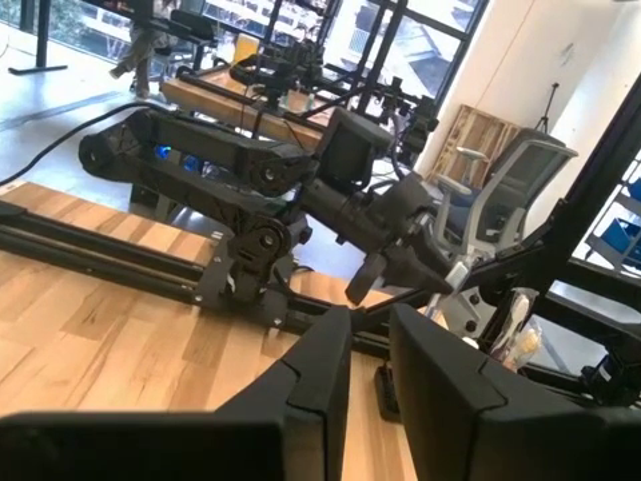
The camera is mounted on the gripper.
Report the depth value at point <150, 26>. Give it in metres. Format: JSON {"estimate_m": 3.657}
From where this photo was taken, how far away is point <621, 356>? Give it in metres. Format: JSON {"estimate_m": 0.638}
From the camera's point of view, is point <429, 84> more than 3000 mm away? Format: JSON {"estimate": true}
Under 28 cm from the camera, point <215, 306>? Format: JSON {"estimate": false}
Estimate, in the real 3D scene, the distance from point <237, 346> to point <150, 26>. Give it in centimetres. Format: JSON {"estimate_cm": 389.0}
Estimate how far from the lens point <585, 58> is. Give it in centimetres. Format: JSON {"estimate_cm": 386.0}
